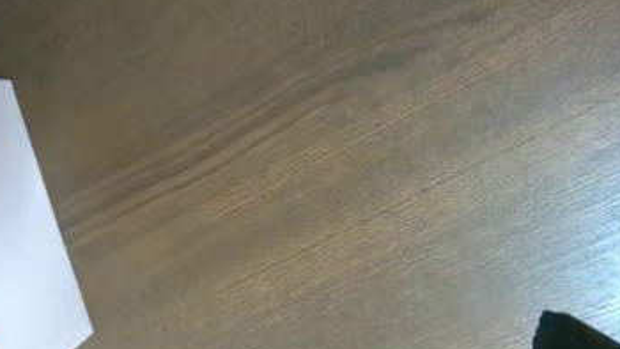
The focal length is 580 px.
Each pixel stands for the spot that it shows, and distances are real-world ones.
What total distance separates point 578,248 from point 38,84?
35.3 centimetres

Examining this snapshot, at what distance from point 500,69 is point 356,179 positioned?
0.342 ft

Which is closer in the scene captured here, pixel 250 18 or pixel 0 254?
pixel 0 254

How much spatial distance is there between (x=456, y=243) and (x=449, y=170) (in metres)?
0.044

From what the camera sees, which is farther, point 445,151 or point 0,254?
point 445,151

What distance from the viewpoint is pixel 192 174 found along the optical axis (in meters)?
0.368

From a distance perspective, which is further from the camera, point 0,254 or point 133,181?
point 133,181

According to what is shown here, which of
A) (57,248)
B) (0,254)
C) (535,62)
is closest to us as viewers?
(0,254)

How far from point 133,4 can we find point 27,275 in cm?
18.3

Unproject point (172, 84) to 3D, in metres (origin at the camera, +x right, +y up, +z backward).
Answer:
(-0.089, 0.059, -0.362)

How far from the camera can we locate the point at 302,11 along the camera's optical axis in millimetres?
351

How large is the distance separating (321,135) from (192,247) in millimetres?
111

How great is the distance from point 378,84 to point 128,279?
0.208m

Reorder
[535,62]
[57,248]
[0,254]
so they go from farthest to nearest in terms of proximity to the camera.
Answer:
[57,248], [535,62], [0,254]

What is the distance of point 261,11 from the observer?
0.353m

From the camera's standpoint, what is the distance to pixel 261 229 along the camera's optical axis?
1.213ft

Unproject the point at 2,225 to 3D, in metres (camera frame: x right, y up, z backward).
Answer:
(-0.180, -0.031, -0.318)

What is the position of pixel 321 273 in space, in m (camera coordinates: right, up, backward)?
(0.006, -0.062, -0.371)

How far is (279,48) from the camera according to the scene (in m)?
0.355

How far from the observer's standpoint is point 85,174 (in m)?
0.374

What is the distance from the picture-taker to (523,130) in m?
0.352

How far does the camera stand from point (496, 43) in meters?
0.347

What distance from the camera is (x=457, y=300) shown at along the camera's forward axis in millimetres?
367
